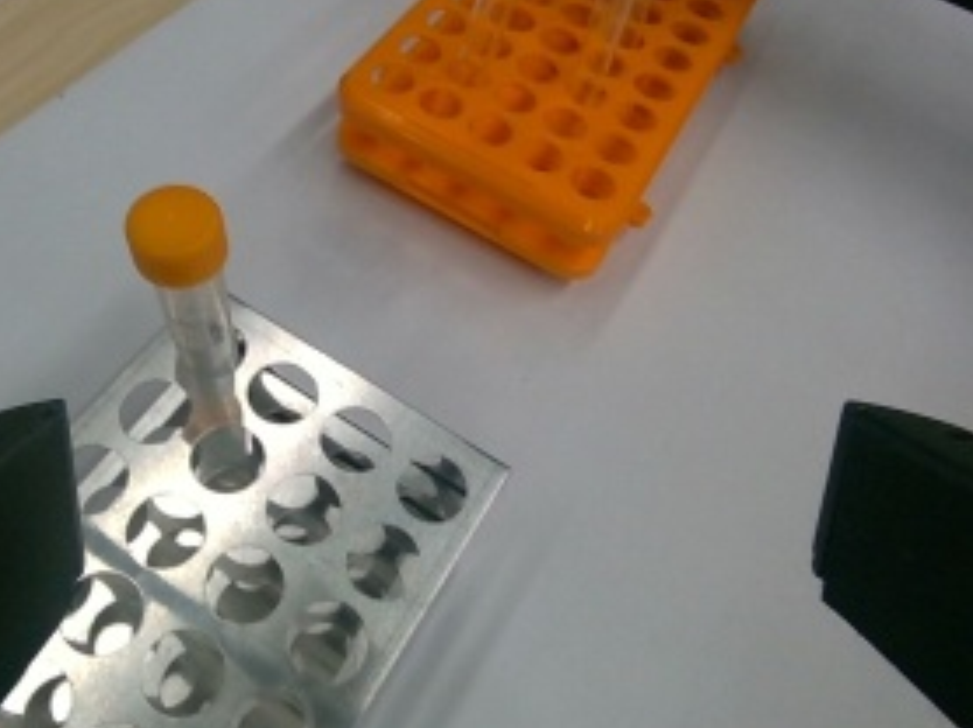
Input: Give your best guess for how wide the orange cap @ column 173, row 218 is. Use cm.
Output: 2.0cm
